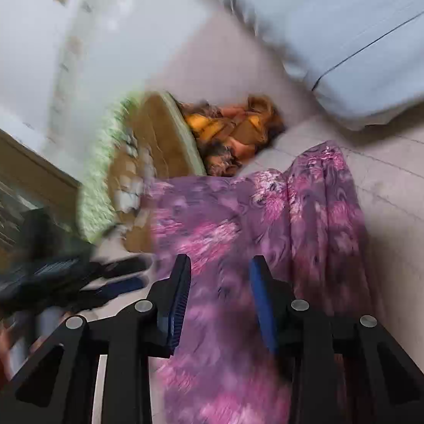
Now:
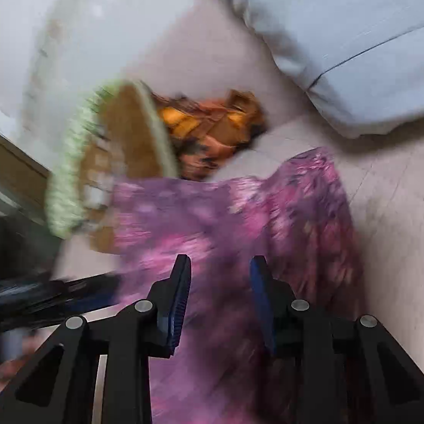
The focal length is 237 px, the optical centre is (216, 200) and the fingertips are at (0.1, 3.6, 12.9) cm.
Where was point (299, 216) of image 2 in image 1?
[311, 198]
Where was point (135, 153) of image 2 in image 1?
[164, 157]
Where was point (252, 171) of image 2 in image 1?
[272, 165]
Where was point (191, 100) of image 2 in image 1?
[214, 106]
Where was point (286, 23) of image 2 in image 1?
[289, 35]
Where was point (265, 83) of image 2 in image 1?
[279, 86]
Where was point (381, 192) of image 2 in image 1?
[386, 175]
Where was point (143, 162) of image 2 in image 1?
[172, 164]
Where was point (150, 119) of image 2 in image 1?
[176, 126]
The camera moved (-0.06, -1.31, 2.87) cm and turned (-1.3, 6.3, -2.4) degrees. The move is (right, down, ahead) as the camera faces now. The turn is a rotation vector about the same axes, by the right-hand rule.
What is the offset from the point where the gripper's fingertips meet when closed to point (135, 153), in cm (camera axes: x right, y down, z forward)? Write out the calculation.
In image 1: (164, 157)
Lens distortion: small
With the camera's turn undone = (164, 157) rotated by (1.3, -6.3, 2.4) degrees = (138, 147)
Disparity in y = 147 - 153 = -6 px, too small to triangulate
Estimated depth ≈ 33.9 cm
Right of the camera ≈ -12.2 cm
Down from the camera ≈ -7.2 cm
Offset = (right, down, depth) - fingertips = (-12.2, -7.2, 33.9) - (0.1, 3.6, 12.9) = (-12.3, -10.8, 21.0) cm
Is that point where the fingertips would close? no
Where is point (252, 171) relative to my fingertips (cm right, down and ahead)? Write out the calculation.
In image 1: (272, 165)
Lens distortion: small
With the camera's turn undone = (272, 165) rotated by (1.3, -6.3, 2.4) degrees = (247, 162)
Disparity in y = 162 - 171 = -9 px, too small to triangulate
Estimated depth ≈ 29.6 cm
Right of the camera = (x - centre x) * depth / focal length = (252 - 216) * 29.6 / 237 = 4.5 cm
Down from the camera = (y - centre y) * depth / focal length = (171 - 200) * 29.6 / 237 = -3.6 cm
Offset = (right, down, depth) - fingertips = (4.5, -3.6, 29.6) - (0.1, 3.6, 12.9) = (4.4, -7.2, 16.7) cm
Is that point where the fingertips would close? no
